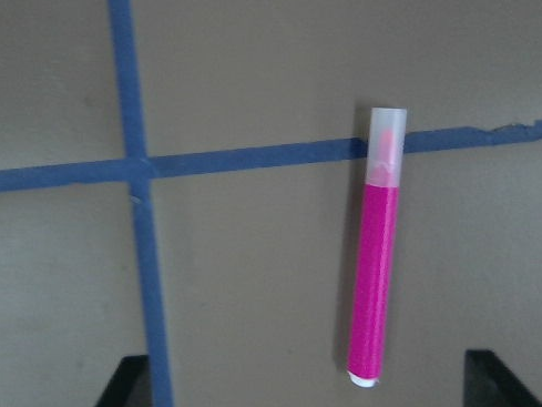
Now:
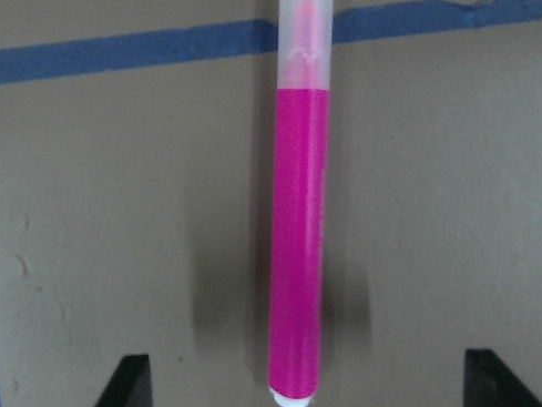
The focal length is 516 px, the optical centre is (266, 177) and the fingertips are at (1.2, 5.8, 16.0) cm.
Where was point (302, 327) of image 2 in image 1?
[373, 333]
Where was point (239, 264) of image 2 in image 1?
[331, 293]
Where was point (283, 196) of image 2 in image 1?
[366, 252]
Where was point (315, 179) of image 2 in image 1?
[388, 242]
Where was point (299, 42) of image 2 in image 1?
[382, 158]
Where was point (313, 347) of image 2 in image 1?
[379, 346]
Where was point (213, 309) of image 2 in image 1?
[312, 322]
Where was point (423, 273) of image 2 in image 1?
[452, 301]
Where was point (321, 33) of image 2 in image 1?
[397, 153]
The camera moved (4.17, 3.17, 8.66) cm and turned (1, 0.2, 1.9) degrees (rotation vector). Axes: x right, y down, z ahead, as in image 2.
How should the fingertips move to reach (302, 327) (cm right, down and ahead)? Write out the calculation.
In image 1: (373, 333)
Lens distortion: small
Corrected for the turn = (373, 333) rotated by (-1, -0.2, -1.9) degrees = (377, 339)
Parallax in x = 377 − 302 = 75 px
Pixels from centre = 377 − 266 = 111 px
Depth = (focal length × move right − pixels from centre × move ahead) / parallax = (516 × 4.17 − 111 × 8.66) / 75 = (2151.72 − 961.26) / 75 = 1190.46 / 75 = 15.9 cm
Right of the camera = (x − centre x) × depth / focal length = (302 − 266) × 15.9 / 516 = 1.1 cm
Down from the camera = (y − centre y) × depth / focal length = (327 − 177) × 15.9 / 516 = 4.6 cm
Offset = (right, down, depth) − fingertips = (1.1, 4.6, 15.9) − (1.2, 5.8, 16.0) = (-0.1, -1.2, -0.1) cm
Between the fingers? maybe
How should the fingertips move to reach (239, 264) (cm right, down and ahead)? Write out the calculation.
In image 1: (331, 293)
Lens distortion: small
Corrected for the turn = (331, 293) rotated by (-1, -0.2, -1.9) degrees = (333, 300)
Parallax in x = 333 − 239 = 94 px
Pixels from centre = 333 − 266 = 67 px
Depth = (focal length × move right − pixels from centre × move ahead) / parallax = (516 × 4.17 − 67 × 8.66) / 94 = (2151.72 − 580.22) / 94 = 1571.5 / 94 = 16.7 cm
Right of the camera = (x − centre x) × depth / focal length = (239 − 266) × 16.7 / 516 = -0.9 cm
Down from the camera = (y − centre y) × depth / focal length = (264 − 177) × 16.7 / 516 = 2.8 cm
Offset = (right, down, depth) − fingertips = (-0.9, 2.8, 16.7) − (1.2, 5.8, 16.0) = (-2.1, -3.0, 0.7) cm
Between the fingers? no
